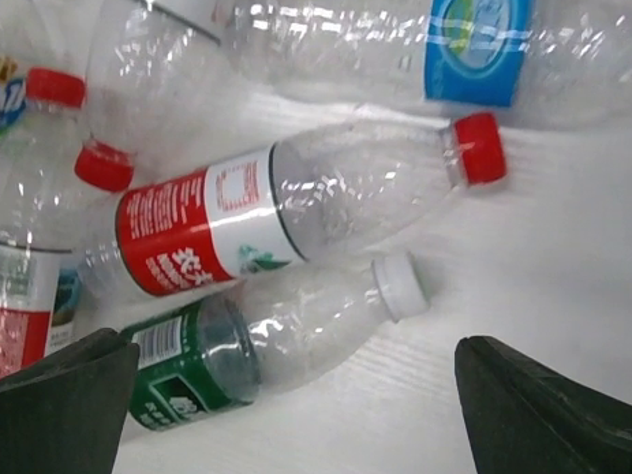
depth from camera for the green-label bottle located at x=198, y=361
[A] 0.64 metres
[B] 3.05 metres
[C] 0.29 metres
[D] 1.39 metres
C

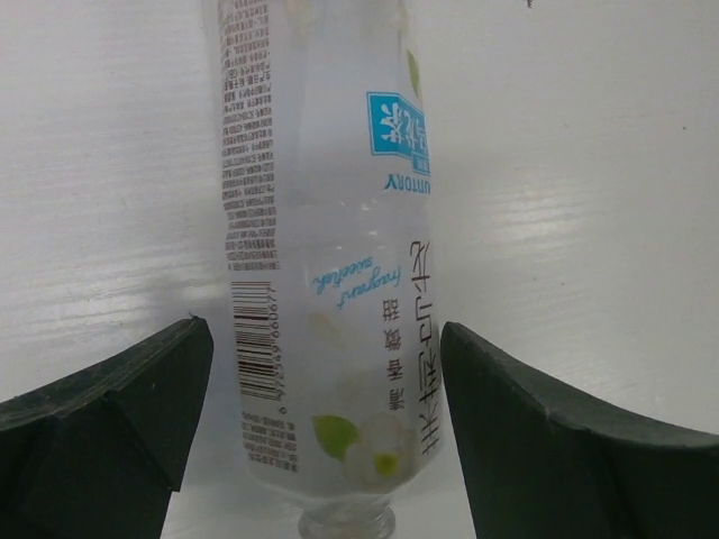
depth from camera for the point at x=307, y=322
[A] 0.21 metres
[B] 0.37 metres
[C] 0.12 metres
C

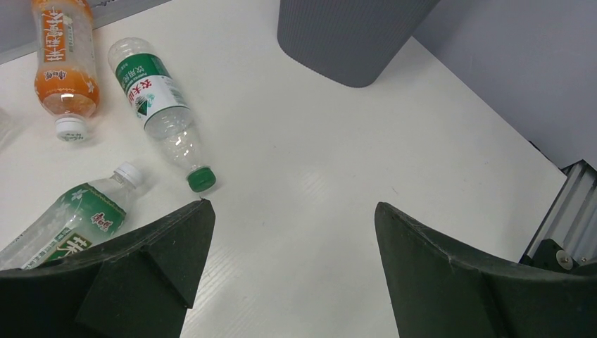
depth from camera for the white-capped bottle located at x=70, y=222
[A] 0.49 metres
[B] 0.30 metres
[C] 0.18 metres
B

